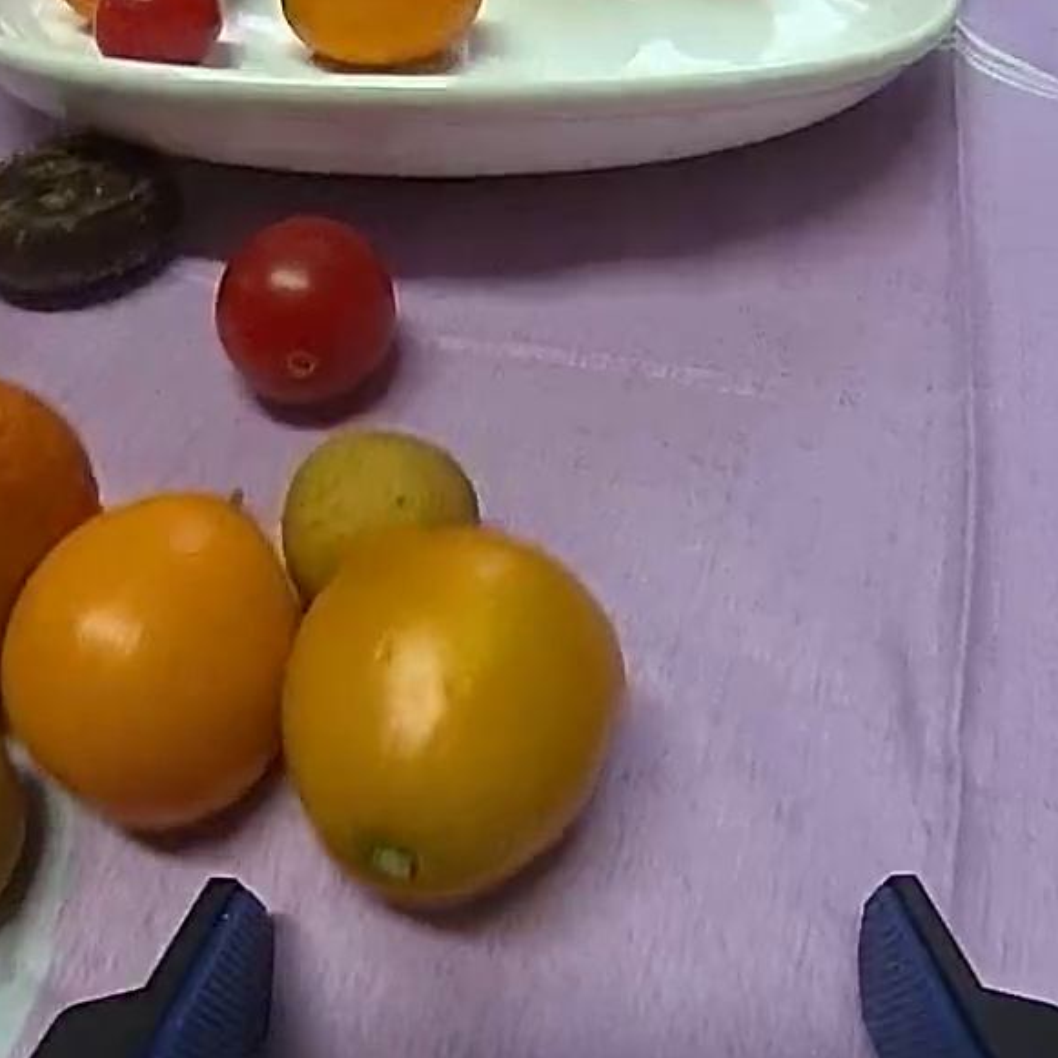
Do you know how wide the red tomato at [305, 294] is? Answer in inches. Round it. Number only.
1

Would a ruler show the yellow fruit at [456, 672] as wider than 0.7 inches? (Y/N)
Y.

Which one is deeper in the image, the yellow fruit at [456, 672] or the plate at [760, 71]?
plate

